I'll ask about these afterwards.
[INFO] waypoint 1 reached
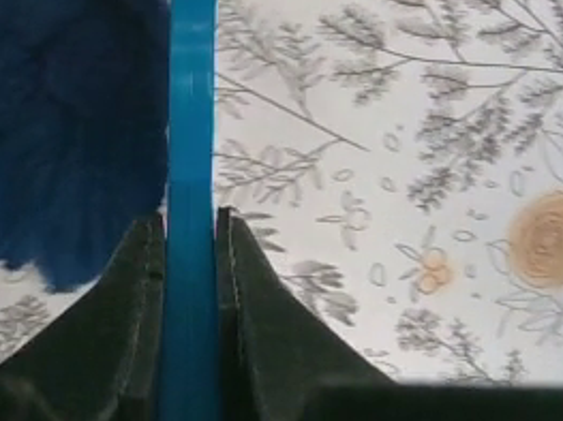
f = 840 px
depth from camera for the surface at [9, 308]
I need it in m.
0.264 m.

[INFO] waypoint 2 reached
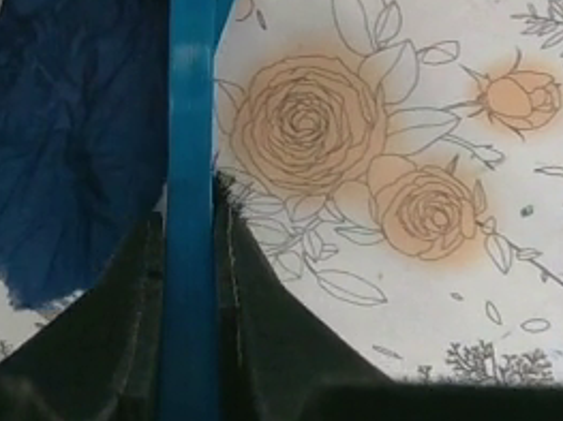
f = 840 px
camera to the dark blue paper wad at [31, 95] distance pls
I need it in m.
0.202 m.

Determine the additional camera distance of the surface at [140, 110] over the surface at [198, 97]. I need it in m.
0.080 m.

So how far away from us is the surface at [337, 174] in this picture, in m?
0.235 m.

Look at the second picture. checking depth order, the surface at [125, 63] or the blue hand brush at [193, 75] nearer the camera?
The blue hand brush at [193, 75].

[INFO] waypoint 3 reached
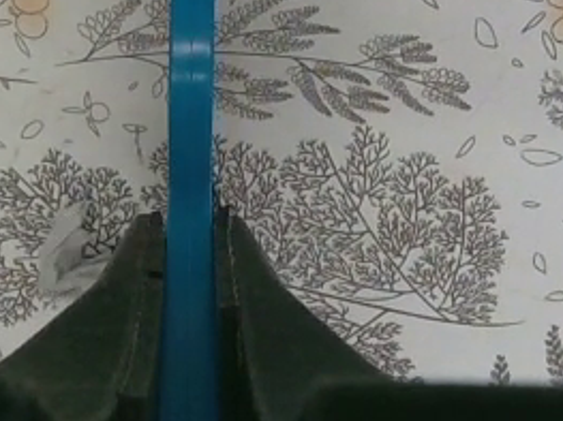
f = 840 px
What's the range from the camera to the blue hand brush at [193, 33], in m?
0.137 m.

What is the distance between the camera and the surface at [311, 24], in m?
0.224 m.

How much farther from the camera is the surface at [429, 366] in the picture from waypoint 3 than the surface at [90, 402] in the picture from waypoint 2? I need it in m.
0.192 m.

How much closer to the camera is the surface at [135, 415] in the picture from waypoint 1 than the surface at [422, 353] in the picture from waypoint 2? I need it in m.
0.186 m.

